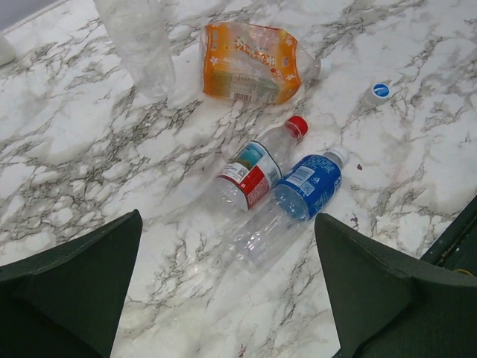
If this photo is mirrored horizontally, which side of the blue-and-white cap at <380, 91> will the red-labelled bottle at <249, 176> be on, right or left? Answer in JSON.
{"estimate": "right"}
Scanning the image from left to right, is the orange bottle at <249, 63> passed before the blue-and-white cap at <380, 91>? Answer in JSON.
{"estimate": "yes"}
